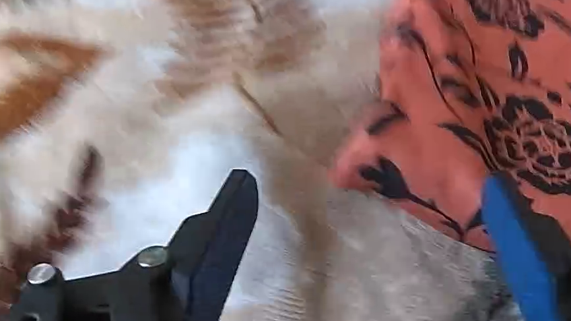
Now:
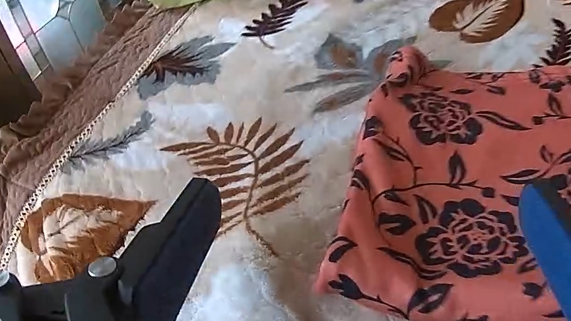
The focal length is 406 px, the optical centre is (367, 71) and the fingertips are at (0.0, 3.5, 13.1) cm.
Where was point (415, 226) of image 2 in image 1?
[481, 107]
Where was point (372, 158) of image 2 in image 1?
[426, 18]
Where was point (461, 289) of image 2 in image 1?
[541, 206]
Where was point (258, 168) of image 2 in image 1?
[260, 25]
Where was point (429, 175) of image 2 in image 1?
[488, 59]
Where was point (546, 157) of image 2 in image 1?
out of view
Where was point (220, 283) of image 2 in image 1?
[189, 161]
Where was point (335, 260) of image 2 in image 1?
[376, 135]
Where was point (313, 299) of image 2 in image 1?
[322, 203]
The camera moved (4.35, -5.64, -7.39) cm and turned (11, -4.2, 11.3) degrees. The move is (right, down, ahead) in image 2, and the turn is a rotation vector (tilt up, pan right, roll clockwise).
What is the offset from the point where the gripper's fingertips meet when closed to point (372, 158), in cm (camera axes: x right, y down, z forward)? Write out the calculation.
In image 1: (426, 18)
Lens distortion: small
With the camera's turn undone = (426, 18) rotated by (-11, 4.2, -11.3) degrees = (452, 82)
Shift in x = 452 - 372 = 80 px
Pixels from centre = 452 - 367 = 85 px
Depth = (focal length · move right - pixels from centre · move ahead) / shift = (406 · 4.35 - 85 · (-7.39)) / 80 = (1766.1 - (-628.15)) / 80 = 2394.25 / 80 = 29.9 cm
Right of the camera = (x - centre x) · depth / focal length = (372 - 367) · 29.9 / 406 = 0.4 cm
Down from the camera = (y - centre y) · depth / focal length = (158 - 71) · 29.9 / 406 = 6.4 cm
From the fingertips = (right, down, depth) - fingertips = (0.4, 6.4, 29.9) - (0.0, 3.5, 13.1) = (0.4, 2.9, 16.8) cm
Would the fingertips close on that exact spot? no
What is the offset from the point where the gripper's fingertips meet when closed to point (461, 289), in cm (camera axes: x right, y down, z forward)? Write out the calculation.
In image 1: (541, 206)
Lens distortion: significant, but it mostly cancels in the depth
With the camera's turn undone = (541, 206) rotated by (-11, 4.2, -11.3) degrees = (628, 261)
Shift in x = 628 - 461 = 167 px
Pixels from centre = 628 - 367 = 261 px
Depth = (focal length · move right - pixels from centre · move ahead) / shift = (406 · 4.35 - 261 · (-7.39)) / 167 = (1766.1 - (-1928.79)) / 167 = 3694.89 / 167 = 22.1 cm
Right of the camera ≈ 5.9 cm
Down from the camera ≈ 13.5 cm
From the fingertips = (right, down, depth) - fingertips = (5.9, 13.5, 22.1) - (0.0, 3.5, 13.1) = (5.9, 10.0, 9.0) cm
Would the fingertips close on that exact spot? no
